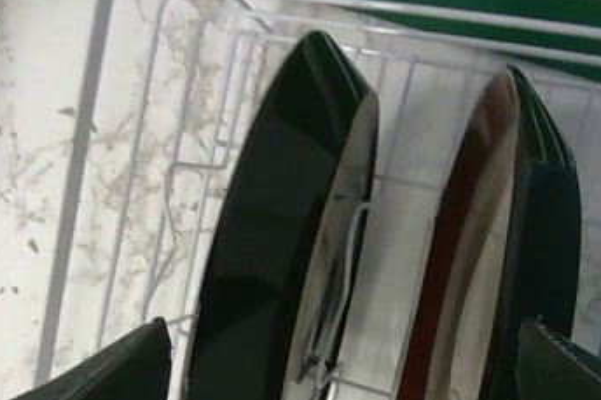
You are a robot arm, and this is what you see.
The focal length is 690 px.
1. Suppose a robot drags the rack at (196, 27) a little to the right. Relative to the image, is that toward the centre or away from the centre?
toward the centre
2. If you stood in front of the camera, facing it, which way, left or right, would you turn your head to look straight at the rack at (196, 27)?
right
